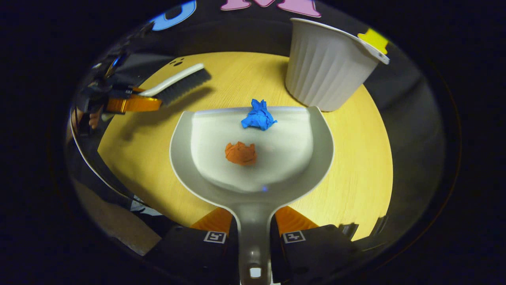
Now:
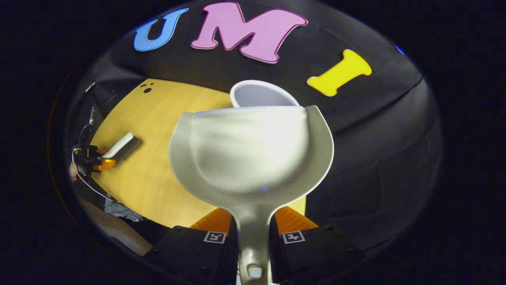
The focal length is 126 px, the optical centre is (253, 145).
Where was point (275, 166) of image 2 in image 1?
moved
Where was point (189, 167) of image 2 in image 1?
moved
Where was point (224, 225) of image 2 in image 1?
on the gripper
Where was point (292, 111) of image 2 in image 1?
moved
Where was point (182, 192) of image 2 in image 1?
hidden
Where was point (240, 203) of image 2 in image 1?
moved
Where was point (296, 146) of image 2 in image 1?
moved
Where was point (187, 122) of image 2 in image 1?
moved
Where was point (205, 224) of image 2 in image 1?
on the gripper
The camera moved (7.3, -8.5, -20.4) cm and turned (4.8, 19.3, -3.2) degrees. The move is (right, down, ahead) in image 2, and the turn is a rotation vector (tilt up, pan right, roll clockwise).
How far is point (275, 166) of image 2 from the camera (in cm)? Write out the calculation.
Same point in image 1: it moved, so can't triangulate
Depth by eye ≈ 16.6 cm
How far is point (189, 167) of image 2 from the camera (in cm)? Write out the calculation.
Same point in image 1: it moved, so can't triangulate
Depth by eye ≈ 14.8 cm
